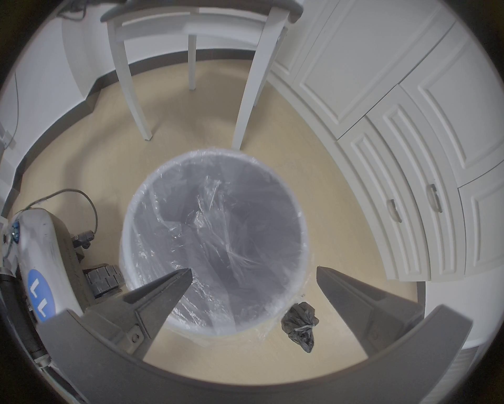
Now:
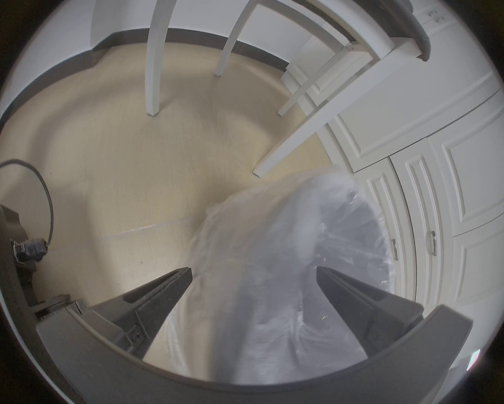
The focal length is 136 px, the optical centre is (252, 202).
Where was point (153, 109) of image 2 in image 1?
[147, 135]
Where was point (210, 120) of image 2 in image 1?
[190, 130]
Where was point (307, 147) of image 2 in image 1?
[284, 127]
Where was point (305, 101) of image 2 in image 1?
[281, 85]
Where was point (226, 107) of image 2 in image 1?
[202, 116]
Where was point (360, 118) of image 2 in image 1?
[329, 86]
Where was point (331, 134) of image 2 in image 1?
[309, 108]
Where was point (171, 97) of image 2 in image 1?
[159, 121]
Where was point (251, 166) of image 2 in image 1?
hidden
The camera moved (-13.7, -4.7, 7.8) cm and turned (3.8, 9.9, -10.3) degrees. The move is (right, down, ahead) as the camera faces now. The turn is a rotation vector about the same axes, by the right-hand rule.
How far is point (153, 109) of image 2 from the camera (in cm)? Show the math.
In image 1: (147, 135)
Lens distortion: too large to triangulate
Estimated depth ≈ 24.9 cm
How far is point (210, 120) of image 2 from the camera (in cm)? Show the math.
In image 1: (190, 130)
Lens distortion: too large to triangulate
Estimated depth ≈ 35.0 cm
